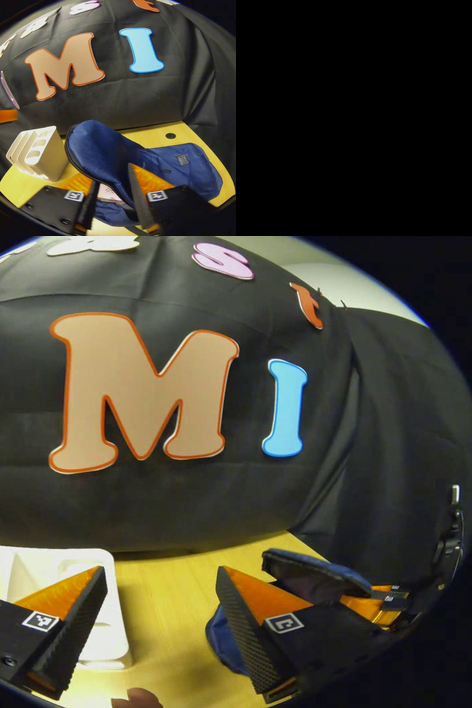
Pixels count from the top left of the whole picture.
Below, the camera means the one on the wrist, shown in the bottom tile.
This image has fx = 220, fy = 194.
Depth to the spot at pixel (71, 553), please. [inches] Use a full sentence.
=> Measured from the camera, the spot at pixel (71, 553) is 11.2 inches away.
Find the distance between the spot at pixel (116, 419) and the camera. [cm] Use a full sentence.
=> The spot at pixel (116, 419) is at a depth of 32.2 centimetres.
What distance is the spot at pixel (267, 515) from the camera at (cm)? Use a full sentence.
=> From where the picture was taken, the spot at pixel (267, 515) is about 71.1 centimetres away.
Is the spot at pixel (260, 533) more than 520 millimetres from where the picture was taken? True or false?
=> True.
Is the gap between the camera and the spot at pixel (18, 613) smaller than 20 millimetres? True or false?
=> False.
